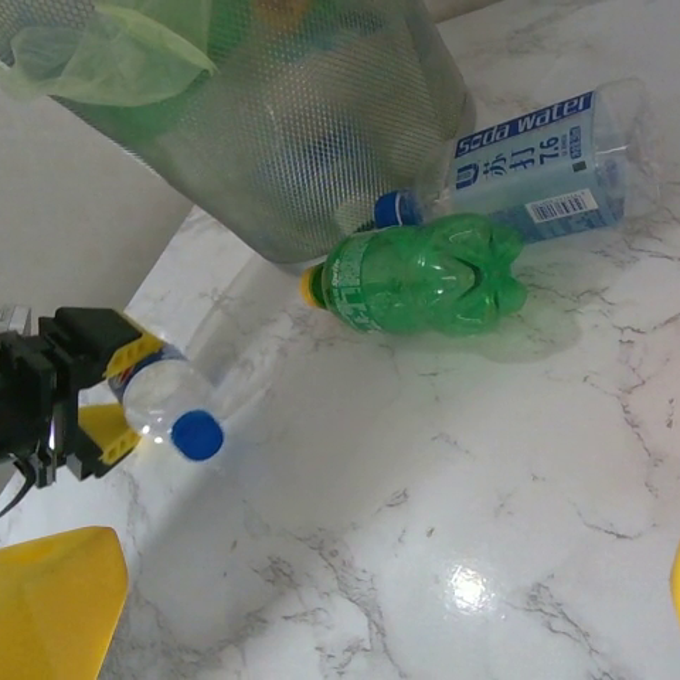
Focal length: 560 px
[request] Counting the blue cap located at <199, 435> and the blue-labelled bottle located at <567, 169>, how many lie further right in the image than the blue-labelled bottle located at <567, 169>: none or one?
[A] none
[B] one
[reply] A
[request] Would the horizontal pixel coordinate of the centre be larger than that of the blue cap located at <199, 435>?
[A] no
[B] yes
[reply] B
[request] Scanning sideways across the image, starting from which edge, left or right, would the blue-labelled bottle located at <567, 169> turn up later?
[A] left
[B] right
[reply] A
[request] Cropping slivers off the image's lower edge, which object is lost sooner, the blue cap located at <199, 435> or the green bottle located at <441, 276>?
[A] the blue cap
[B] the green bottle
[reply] A
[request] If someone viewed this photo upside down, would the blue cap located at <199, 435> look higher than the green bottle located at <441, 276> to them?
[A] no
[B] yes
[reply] B
